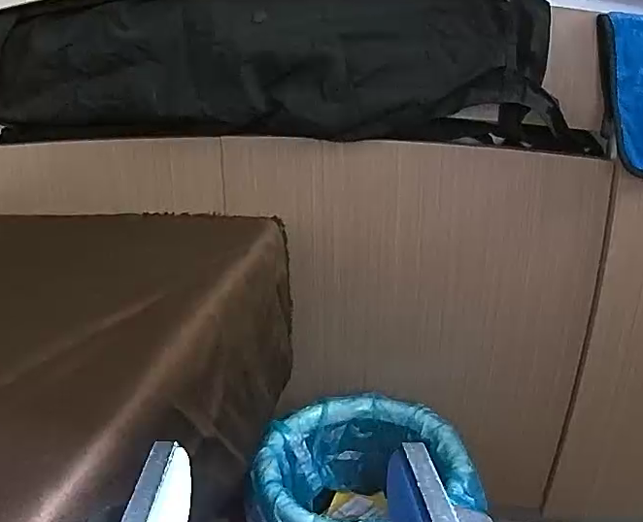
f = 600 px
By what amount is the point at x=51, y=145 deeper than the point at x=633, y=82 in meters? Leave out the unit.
0.193
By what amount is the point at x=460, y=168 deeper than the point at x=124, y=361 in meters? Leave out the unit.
0.224
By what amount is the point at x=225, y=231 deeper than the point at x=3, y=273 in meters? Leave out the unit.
0.095
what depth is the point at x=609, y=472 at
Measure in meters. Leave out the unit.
0.726
